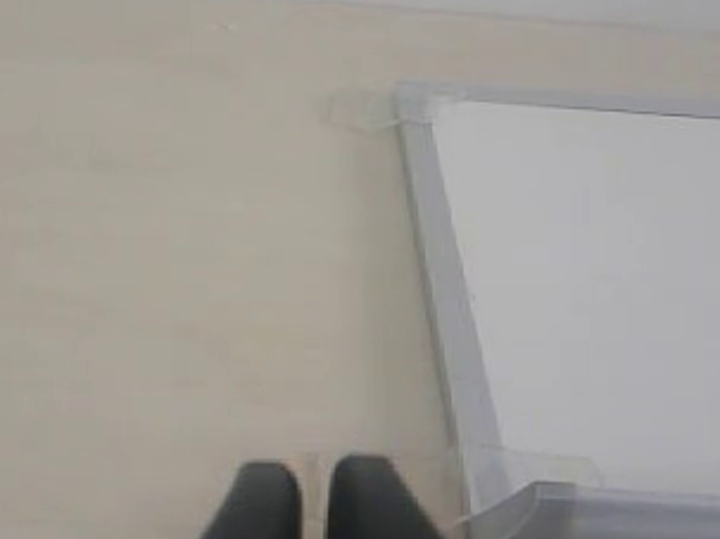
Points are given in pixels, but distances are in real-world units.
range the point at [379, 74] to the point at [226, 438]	11.3 inches
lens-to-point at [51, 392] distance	14.9 inches
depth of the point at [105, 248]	17.5 inches
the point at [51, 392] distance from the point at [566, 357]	6.9 inches
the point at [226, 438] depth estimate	14.6 inches
